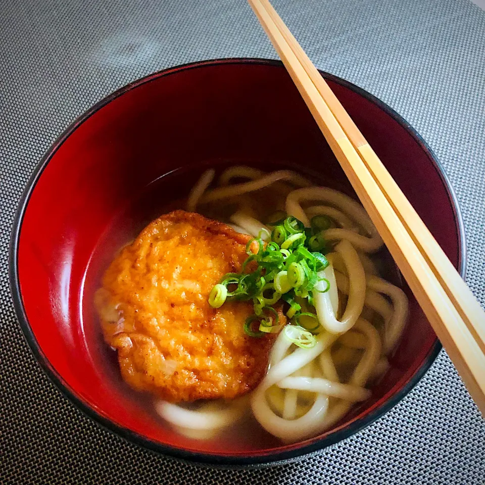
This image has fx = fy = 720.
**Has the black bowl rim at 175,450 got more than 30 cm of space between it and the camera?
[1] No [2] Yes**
[1]

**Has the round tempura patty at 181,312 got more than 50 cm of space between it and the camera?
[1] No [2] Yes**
[1]

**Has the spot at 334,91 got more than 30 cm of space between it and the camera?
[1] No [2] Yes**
[1]

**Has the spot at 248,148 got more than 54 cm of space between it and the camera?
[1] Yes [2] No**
[2]

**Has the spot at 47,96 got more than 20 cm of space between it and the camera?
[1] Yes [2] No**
[1]

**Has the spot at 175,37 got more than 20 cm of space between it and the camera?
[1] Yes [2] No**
[1]

